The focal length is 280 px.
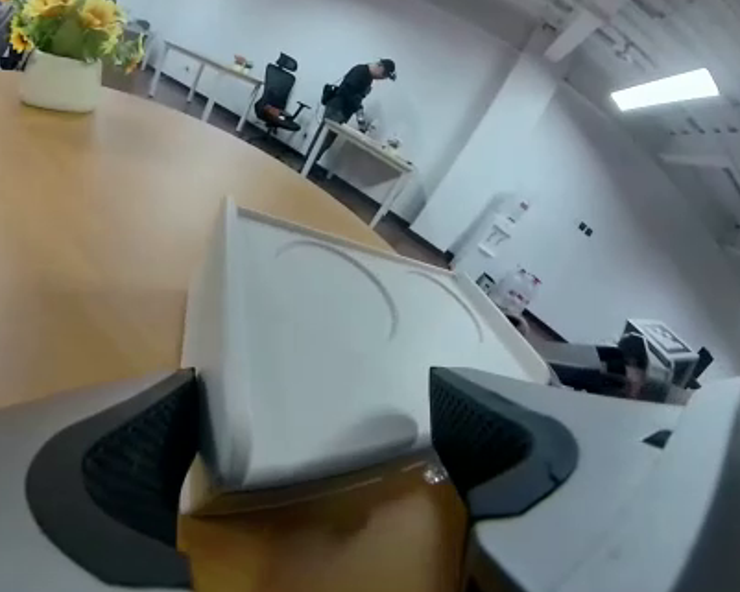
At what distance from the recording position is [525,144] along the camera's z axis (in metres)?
2.794

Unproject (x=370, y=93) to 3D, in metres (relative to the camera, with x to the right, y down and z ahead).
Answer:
(0.075, -2.410, 2.798)

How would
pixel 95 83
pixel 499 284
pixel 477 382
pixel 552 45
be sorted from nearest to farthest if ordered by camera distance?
1. pixel 477 382
2. pixel 95 83
3. pixel 552 45
4. pixel 499 284

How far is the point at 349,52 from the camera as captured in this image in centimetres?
257.5

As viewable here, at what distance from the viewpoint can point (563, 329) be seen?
151.71 inches

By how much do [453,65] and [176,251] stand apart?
11.975 ft

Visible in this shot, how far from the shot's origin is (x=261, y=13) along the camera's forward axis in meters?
2.360

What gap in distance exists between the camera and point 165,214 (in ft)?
0.690

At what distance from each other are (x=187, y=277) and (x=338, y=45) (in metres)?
3.837

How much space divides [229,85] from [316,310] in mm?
4244

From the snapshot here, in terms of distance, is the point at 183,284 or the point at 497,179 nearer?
the point at 183,284

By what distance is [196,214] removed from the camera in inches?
9.46

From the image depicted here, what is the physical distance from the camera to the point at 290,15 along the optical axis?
2.368 meters

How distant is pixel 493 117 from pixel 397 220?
169.8cm

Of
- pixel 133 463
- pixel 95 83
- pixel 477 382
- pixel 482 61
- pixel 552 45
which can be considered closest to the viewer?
pixel 133 463

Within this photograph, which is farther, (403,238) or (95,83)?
(403,238)

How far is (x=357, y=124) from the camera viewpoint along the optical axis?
2761mm

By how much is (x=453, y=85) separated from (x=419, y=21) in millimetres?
899

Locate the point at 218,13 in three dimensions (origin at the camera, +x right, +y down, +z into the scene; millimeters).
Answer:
(-2098, -4043, 2347)

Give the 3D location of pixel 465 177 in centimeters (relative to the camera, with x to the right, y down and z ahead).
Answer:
(116.6, -133.5, 305.4)

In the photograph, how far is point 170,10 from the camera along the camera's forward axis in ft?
7.490

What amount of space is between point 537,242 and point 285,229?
12.757 ft
